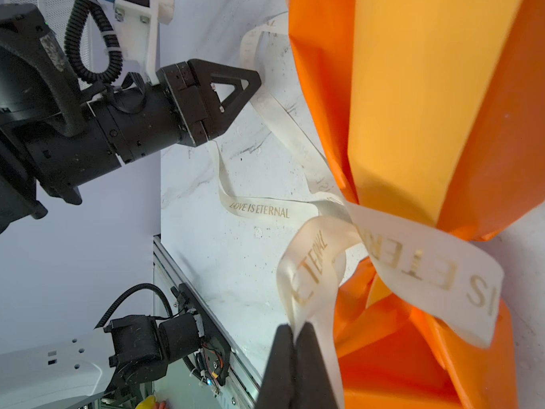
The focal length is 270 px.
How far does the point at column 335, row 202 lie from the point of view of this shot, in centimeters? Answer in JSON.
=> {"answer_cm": 23.4}
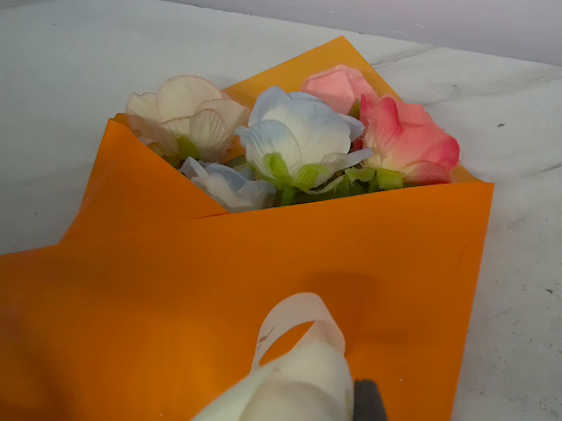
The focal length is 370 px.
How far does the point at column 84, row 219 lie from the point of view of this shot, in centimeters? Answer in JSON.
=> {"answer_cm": 22.9}
